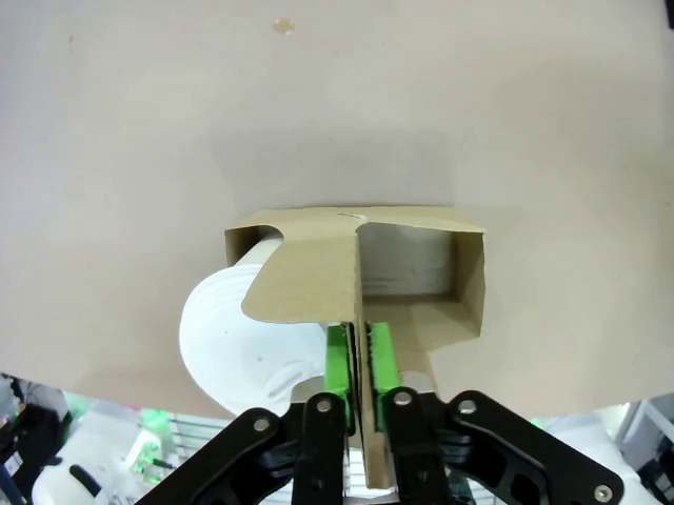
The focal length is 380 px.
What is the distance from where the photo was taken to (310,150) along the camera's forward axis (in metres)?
0.321

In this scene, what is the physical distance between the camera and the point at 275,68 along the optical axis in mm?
303

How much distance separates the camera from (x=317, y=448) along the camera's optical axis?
8.7 cm

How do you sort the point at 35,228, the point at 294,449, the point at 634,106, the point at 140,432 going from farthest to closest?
the point at 140,432 > the point at 35,228 > the point at 634,106 > the point at 294,449

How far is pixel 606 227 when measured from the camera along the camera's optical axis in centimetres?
32.3

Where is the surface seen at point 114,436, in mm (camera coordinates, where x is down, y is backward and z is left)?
(296, -511, 370)

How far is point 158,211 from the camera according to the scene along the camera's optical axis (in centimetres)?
34.0

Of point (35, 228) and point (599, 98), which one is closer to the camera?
point (599, 98)

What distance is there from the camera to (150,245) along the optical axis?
0.349m

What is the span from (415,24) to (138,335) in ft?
1.368

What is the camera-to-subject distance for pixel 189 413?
0.399 m

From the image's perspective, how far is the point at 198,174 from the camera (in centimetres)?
32.9

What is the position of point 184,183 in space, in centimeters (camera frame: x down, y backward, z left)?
(-6.9, -33.2, 14.1)

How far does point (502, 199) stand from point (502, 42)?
14.7 cm

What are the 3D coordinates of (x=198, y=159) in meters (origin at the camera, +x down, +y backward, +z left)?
(-0.090, -0.326, 0.126)

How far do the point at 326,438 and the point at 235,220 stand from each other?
0.904ft

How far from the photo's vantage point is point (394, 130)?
31.3cm

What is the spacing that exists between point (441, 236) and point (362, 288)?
0.087m

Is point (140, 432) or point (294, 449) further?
point (140, 432)

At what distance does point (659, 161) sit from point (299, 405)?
438 millimetres

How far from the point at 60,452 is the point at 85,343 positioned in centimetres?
25.0

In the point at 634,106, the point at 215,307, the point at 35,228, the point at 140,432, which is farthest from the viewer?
the point at 140,432

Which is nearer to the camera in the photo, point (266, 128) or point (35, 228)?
point (266, 128)
